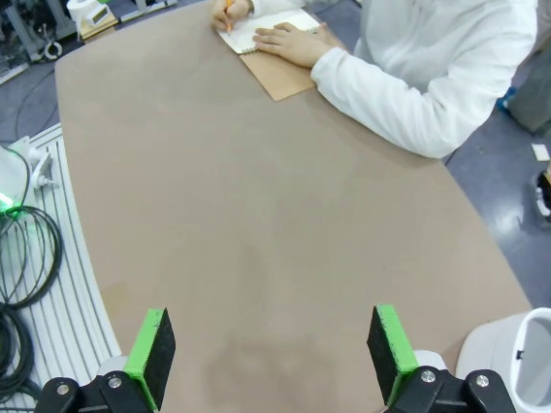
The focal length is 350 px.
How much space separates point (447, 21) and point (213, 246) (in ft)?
1.816

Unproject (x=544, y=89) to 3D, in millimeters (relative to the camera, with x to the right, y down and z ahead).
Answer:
(1509, -670, 1488)

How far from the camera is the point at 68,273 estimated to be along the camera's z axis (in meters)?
0.604

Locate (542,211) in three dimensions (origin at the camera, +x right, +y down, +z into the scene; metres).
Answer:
(1.392, 0.017, 1.463)

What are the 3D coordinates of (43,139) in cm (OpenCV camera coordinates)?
(-58.4, -17.4, 74.2)

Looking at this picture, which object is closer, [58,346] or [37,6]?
[58,346]

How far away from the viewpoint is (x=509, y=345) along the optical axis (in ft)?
1.070

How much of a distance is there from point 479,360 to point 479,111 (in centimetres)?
39.2

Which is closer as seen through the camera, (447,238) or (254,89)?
(447,238)

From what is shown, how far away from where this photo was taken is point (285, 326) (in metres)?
0.453

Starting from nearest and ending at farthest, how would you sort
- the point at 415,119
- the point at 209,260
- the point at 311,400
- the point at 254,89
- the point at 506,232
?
the point at 311,400, the point at 209,260, the point at 415,119, the point at 254,89, the point at 506,232

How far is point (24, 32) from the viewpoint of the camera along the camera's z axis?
1.625m

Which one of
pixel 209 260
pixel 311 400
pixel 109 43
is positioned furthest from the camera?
pixel 109 43

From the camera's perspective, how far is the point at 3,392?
1.551ft

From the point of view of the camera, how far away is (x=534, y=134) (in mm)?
1820

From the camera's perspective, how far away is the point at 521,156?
173.4 cm

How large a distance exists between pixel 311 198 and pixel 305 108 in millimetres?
178

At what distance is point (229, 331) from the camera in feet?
1.467

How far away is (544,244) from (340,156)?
1.671 metres

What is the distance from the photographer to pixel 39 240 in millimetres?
623

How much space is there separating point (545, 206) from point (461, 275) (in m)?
1.518

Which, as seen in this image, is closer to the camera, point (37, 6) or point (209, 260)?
point (209, 260)

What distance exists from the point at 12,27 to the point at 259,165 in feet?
7.937
